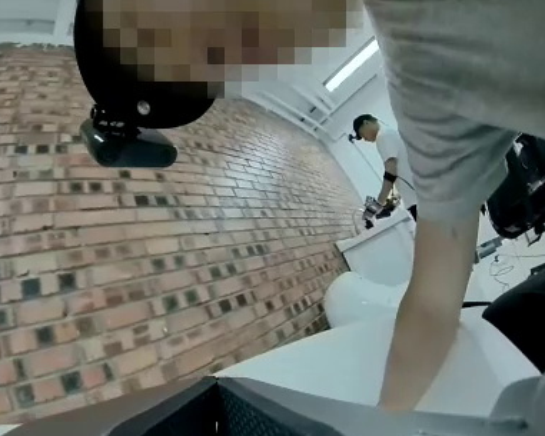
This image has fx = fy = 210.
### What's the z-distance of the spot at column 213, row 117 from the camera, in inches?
53.3 in

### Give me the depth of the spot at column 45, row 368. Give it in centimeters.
20.7 cm

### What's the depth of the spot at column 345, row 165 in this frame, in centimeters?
347.7 cm

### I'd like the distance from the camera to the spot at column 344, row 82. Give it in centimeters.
303.4 cm

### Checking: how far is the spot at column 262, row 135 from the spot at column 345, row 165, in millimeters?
2101 mm

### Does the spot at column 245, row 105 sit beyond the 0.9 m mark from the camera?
yes

